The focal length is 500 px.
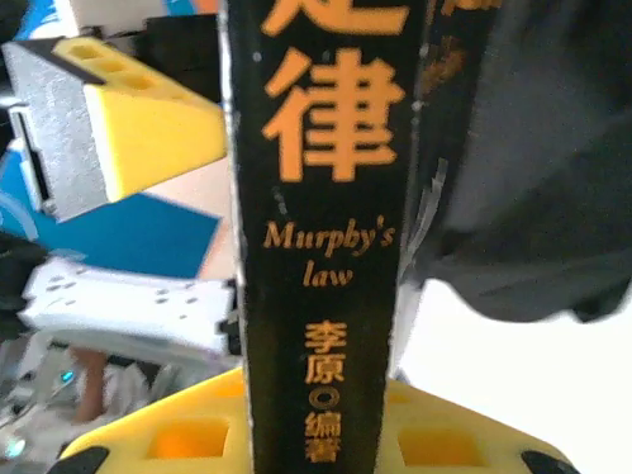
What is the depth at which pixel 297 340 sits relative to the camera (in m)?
0.046

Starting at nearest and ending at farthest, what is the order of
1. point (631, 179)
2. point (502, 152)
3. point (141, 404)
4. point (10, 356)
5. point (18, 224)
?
point (631, 179) < point (502, 152) < point (18, 224) < point (10, 356) < point (141, 404)

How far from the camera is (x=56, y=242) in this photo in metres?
0.748

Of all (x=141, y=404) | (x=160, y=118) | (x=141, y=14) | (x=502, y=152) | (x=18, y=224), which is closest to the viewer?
(x=160, y=118)

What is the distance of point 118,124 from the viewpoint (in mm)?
136

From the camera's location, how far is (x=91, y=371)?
1.479 metres

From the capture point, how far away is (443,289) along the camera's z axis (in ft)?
1.485

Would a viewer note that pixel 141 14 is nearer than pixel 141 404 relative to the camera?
Yes

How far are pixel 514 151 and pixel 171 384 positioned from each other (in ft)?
3.791

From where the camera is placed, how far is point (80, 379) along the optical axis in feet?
4.821

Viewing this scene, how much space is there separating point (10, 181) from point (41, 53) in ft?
2.181

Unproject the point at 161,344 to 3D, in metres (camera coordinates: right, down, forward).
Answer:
(-0.245, 0.169, 0.791)

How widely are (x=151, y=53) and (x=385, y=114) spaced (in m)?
0.203

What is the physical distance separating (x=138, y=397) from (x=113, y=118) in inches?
59.55

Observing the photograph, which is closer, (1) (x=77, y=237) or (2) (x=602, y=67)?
(2) (x=602, y=67)

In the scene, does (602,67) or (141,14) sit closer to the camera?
(141,14)

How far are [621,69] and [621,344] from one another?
0.530ft

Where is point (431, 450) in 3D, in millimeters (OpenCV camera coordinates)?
(16, 30, 72)

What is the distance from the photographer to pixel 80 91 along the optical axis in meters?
0.135

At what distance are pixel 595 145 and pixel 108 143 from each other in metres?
0.268

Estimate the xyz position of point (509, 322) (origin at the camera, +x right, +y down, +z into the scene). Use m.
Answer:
(0.141, 0.062, 0.367)

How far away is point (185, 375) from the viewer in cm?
117.3

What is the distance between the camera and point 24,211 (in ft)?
2.360
